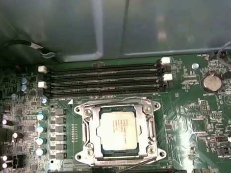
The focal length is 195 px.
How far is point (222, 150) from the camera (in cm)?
21.3
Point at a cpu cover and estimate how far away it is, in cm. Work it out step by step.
Position in the image: (91, 127)
Opposite edges: (116, 98), (121, 165)
Size in pixels = sqrt((121 - 116)^2 + (165 - 98)^2) = 67 px
True size: about 7.6 cm
Distance from the camera = focal length * true size / size in pixels = 195 * 7.6 / 67 = 22.1 cm
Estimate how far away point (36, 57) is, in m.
0.240
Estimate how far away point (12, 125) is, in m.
0.240
